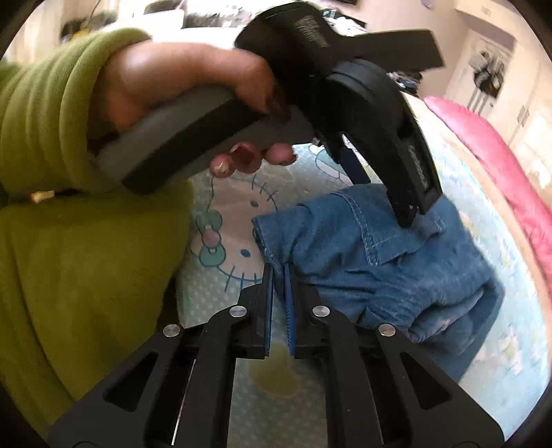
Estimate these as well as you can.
From the point at (x=302, y=127), how far is the point at (x=259, y=315)? In m, please.
=> 0.097
Is the camera more than 0.3 m away from the point at (x=126, y=232)?
=> no
how far away is the point at (x=259, y=315) from the camera in this shot
In m, please.
=> 0.082
What distance separates the point at (x=307, y=204) from the camera? In m, please.
=> 0.154
